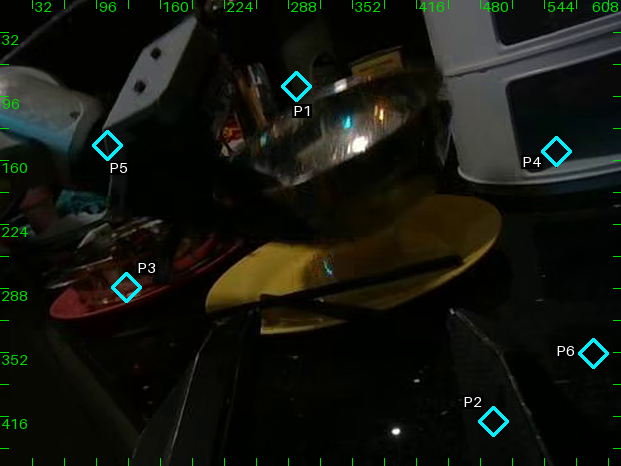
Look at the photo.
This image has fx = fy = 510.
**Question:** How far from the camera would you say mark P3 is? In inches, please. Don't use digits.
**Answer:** eighteen inches

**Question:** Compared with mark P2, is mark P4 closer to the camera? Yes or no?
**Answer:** no

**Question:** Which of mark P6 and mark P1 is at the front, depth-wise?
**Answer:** mark P6

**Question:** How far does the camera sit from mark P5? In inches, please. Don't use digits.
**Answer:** nine inches

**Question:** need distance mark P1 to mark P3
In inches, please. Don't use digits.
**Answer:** thirteen inches

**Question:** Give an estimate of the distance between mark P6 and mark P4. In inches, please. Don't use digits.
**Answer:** ten inches

